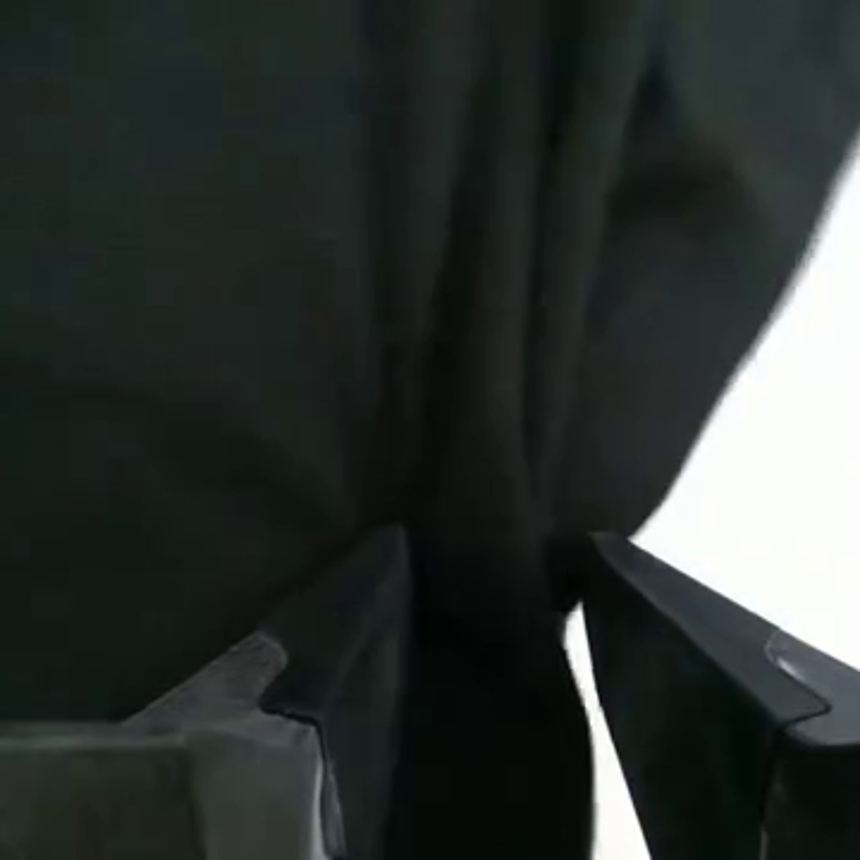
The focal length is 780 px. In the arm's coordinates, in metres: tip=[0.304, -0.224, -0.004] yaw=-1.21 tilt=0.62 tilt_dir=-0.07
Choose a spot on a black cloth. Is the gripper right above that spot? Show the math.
Black cloth: at (483, 574)
Spot straight below the gripper: (477, 574)
Offset right in the picture ≈ 0.002 m
Offset up in the picture ≈ 0.000 m
Picture right, in the arm's axes = (cos(yaw), sin(yaw)) = (cos(-1.21), sin(-1.21)) = (0.353, -0.936)
Picture up, in the arm's axes = (-sin(yaw), cos(yaw)) = (0.936, 0.353)
Move = offset right × picture right + offset up × picture up = 0.002 × (0.353, -0.936) + 0.000 × (0.936, 0.353) = (0.001, -0.002) m
Goal = tip + move = (0.304, -0.224) + (0.001, -0.002) = (0.305, -0.226) m
Length of the move = √(0.001² + (-0.002)²) = 0.002 m
Lined up (within 0.02 m)? 0.002 < 0.02, so yes
